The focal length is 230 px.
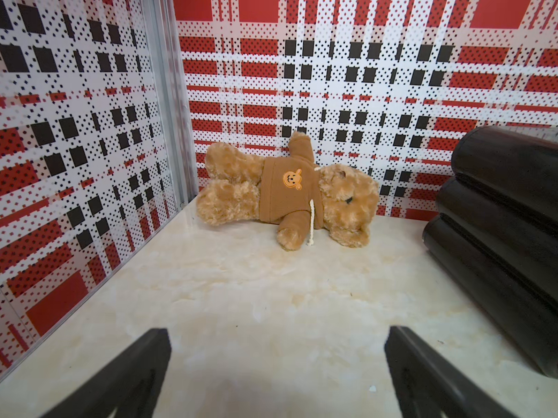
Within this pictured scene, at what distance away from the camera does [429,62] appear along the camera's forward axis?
1.288ft

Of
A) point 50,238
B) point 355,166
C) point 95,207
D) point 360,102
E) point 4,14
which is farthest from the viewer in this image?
point 355,166

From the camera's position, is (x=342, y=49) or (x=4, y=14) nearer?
(x=4, y=14)

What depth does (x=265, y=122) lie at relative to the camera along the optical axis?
0.478 meters

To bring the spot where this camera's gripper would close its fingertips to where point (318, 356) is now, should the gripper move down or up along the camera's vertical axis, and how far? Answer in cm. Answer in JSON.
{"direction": "down", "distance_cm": 8.4}

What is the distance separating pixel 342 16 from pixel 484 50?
0.230 meters

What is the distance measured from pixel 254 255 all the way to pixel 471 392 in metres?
0.295

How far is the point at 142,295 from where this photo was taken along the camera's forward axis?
0.275m

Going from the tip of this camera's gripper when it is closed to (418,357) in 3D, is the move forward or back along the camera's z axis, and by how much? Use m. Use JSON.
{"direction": "back", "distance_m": 0.018}

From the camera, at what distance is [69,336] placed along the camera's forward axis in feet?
0.757

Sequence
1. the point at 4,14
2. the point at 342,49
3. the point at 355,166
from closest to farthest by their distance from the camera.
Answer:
the point at 4,14 < the point at 342,49 < the point at 355,166

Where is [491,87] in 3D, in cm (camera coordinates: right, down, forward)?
(35.6, -19.0, 39.6)

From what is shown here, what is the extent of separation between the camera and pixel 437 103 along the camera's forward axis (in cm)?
41.9

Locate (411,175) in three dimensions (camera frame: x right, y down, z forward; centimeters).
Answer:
(26.9, -6.5, 48.4)

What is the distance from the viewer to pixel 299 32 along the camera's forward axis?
400mm

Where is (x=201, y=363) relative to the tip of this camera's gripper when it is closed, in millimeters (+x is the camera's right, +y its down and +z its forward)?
(-70, 84, 121)

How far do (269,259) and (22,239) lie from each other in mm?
278

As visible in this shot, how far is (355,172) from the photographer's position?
1.273 feet

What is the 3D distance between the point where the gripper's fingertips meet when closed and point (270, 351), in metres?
0.156

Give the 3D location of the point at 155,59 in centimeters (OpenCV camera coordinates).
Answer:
(-21.9, -24.9, 40.9)

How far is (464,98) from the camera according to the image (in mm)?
409

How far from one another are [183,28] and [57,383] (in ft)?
1.637

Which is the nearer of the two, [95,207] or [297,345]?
[297,345]

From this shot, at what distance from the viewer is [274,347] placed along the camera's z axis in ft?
0.765

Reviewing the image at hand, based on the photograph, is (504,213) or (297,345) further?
(504,213)

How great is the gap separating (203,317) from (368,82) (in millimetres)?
435

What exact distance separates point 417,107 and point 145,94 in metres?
0.485
